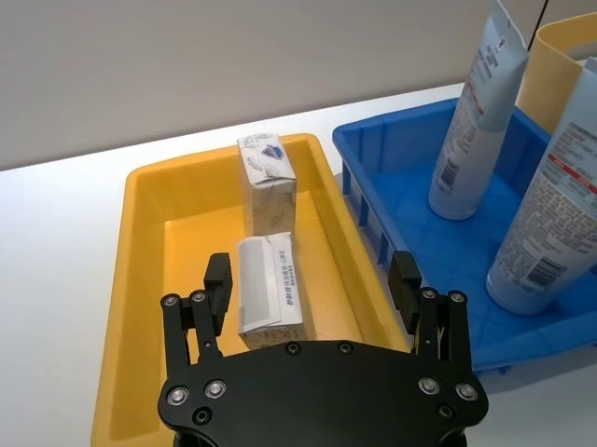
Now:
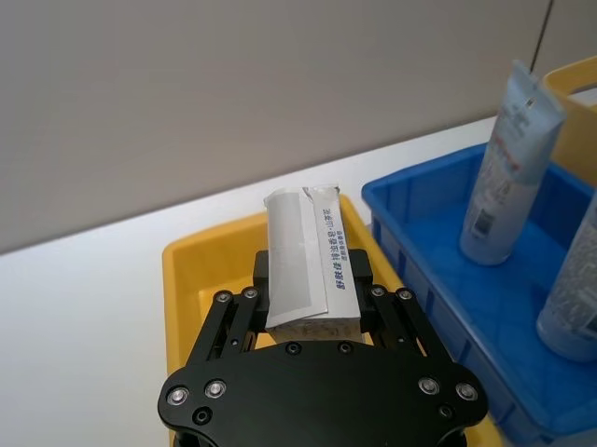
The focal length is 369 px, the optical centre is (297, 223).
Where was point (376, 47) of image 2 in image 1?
out of view
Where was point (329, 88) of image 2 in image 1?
[316, 28]
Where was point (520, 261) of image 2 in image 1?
[486, 218]
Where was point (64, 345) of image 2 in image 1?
[30, 261]
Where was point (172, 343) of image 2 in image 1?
[123, 258]
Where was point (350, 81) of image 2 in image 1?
[338, 22]
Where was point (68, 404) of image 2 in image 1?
[28, 313]
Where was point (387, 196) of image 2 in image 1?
[360, 144]
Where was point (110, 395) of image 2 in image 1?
[69, 308]
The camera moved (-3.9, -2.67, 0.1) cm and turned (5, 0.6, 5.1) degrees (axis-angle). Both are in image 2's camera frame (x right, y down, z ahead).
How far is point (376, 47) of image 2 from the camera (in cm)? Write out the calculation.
Match in image 1: out of view, so can't triangulate
Estimated depth ≈ 41.2 cm
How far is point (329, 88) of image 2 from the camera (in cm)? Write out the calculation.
Match in image 1: (316, 28)
Lens distortion: small
With the camera's turn undone = (316, 28) rotated by (-5, -0.6, -5.1) degrees = (296, 67)
Disparity in x = 296 - 329 = -33 px
Pixels from centre = 296 - 297 = -1 px
Depth = (focal length · move right - pixels from centre · move ahead) / disparity = (369 · (-3.9) - (-1) · 0.1) / (-33) = (-1439.1 - (-0.1)) / (-33) = -1439 / (-33) = 43.6 cm
